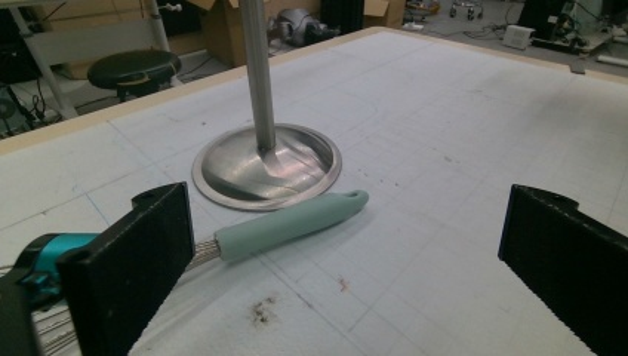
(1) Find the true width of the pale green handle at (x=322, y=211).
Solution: I'd put it at 2.2 cm.
